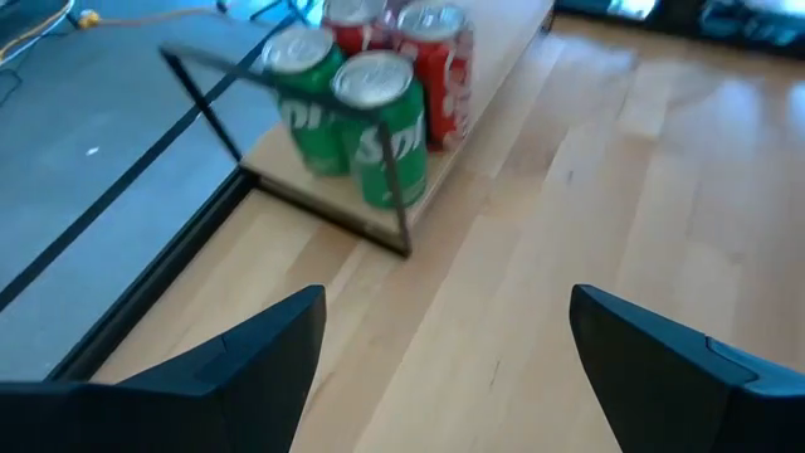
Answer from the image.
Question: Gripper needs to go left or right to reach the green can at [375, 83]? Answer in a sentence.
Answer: Horizontally, the green can at [375, 83] is offset from the gripper to the left.

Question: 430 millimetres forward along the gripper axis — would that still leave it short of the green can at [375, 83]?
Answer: No

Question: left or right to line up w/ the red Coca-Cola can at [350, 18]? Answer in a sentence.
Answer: To center on the red Coca-Cola can at [350, 18], the arm must translate left.

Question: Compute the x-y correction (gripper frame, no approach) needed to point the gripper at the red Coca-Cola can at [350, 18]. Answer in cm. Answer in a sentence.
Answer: Aligning the claw with the red Coca-Cola can at [350, 18] in the tool frame takes 5.6 centimetres left and 10.4 centimetres up.

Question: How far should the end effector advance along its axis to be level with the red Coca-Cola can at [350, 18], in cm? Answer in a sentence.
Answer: To be level with the red Coca-Cola can at [350, 18], the gripper must still advance 26.3 centimetres.

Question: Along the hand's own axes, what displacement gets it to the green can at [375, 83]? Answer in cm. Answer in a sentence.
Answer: Using the gripper's own axes, the move from the fingertips to the green can at [375, 83] is 3.2 centimetres left, 5.5 centimetres up and 19.9 centimetres forward.

